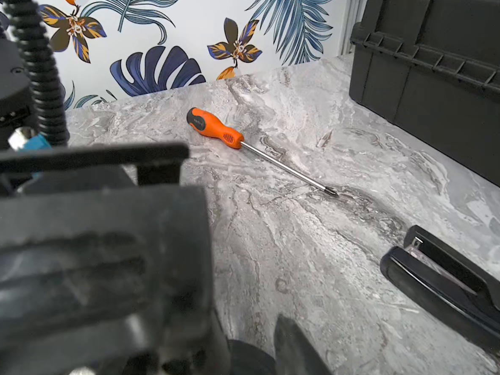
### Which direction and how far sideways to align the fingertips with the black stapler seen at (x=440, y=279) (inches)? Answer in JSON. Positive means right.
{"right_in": 6.8}

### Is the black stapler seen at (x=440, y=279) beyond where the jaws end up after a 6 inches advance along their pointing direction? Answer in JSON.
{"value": false}

